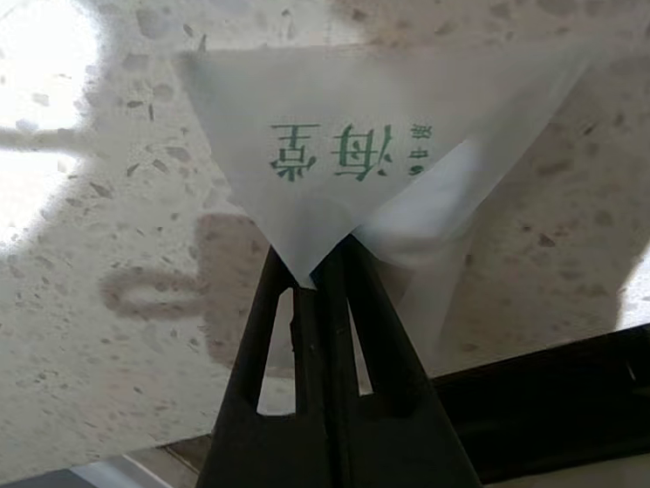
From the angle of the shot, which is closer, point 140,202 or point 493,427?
point 140,202

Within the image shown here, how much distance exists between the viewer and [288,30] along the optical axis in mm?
99

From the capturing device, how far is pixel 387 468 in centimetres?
7.5

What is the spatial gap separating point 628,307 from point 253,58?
100 millimetres

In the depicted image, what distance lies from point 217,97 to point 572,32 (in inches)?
2.36

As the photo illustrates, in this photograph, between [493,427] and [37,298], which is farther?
[493,427]

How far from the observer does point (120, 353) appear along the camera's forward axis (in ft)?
0.52

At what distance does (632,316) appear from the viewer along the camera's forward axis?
0.14 m

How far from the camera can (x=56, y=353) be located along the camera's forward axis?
160 millimetres

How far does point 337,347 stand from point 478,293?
2.03 inches

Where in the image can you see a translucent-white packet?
(353, 139)

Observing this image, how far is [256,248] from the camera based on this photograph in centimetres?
13.0

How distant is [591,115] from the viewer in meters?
0.10

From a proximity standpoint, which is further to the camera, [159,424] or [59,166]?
[159,424]

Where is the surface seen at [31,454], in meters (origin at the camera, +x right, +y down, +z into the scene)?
(-0.112, 0.081, 0.203)

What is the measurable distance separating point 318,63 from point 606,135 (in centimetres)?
5.3

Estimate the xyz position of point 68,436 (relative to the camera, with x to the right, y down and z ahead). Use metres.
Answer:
(-0.091, 0.068, 0.190)

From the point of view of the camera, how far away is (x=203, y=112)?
106 millimetres
